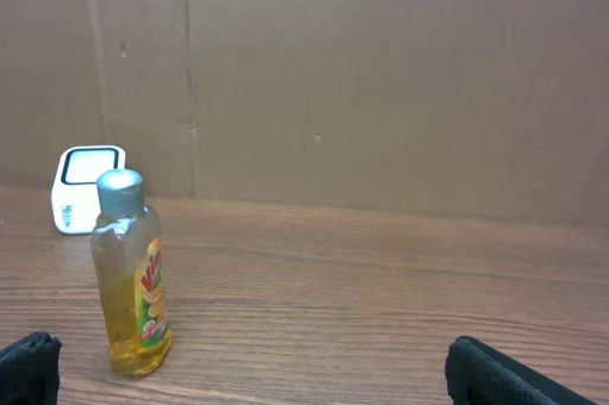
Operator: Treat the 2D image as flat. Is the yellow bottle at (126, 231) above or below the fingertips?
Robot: above
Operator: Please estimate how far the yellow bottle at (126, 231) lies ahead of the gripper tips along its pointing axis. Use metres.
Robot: 0.168 m
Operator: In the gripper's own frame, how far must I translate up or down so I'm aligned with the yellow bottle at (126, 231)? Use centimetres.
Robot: 5.3 cm down
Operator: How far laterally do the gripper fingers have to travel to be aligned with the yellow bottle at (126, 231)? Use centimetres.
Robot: 9.6 cm to the left
